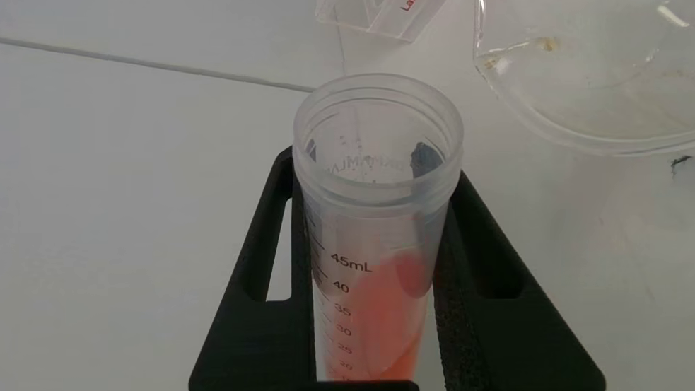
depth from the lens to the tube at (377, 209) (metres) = 0.091
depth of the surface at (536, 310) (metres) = 0.077
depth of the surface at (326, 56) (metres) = 0.435
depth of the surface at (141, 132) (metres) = 0.326
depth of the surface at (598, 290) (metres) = 0.203
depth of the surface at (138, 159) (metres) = 0.316
